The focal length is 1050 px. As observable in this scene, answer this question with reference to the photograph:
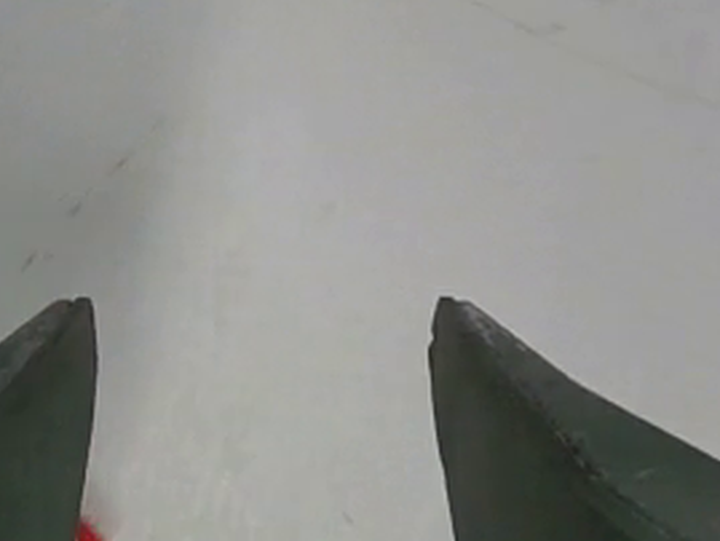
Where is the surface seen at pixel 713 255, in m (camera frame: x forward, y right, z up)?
(0.307, 0.100, 0.005)

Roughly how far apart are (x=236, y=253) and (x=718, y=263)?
14.2cm

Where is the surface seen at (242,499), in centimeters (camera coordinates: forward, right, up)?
(25.5, -2.9, -5.5)

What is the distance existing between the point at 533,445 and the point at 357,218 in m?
0.17

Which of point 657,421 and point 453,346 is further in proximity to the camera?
point 657,421

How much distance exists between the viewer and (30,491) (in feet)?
0.36

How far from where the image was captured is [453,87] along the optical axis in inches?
10.96

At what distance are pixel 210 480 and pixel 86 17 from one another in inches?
4.52

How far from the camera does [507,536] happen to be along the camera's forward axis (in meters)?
0.11

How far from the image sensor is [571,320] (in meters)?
0.29

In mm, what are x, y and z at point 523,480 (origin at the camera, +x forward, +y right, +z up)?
(102, 15, -20)

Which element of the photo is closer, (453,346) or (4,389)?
(4,389)

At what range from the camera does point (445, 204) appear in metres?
0.28

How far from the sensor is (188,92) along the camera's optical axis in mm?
252

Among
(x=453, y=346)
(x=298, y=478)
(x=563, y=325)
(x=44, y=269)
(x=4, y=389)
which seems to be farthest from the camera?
(x=563, y=325)

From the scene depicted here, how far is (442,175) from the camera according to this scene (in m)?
0.28

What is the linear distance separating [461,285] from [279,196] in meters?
0.05

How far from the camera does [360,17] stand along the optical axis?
26.9 cm

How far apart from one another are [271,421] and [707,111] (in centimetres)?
15.6

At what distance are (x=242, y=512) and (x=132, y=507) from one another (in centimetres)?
2.7

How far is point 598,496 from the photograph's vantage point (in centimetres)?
8.4

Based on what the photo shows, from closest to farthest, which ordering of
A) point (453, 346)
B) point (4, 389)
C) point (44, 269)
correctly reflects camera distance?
point (4, 389), point (453, 346), point (44, 269)

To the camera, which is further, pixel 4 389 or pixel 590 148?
pixel 590 148
